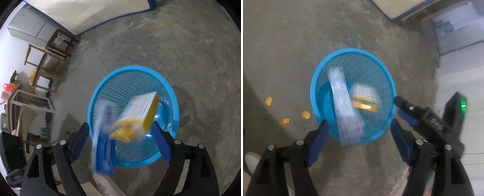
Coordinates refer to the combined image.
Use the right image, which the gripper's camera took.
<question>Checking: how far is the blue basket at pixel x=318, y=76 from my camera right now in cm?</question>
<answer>~21.4 centimeters</answer>
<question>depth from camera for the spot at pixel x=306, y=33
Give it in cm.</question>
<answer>~39.6 centimeters</answer>
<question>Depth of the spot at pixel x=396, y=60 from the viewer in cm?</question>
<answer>~73.3 centimeters</answer>
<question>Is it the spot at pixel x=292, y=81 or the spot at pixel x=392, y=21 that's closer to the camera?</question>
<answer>The spot at pixel x=292, y=81</answer>
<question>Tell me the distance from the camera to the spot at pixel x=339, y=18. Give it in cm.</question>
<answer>~50.9 centimeters</answer>
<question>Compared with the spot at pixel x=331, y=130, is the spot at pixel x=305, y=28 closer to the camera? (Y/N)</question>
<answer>N</answer>
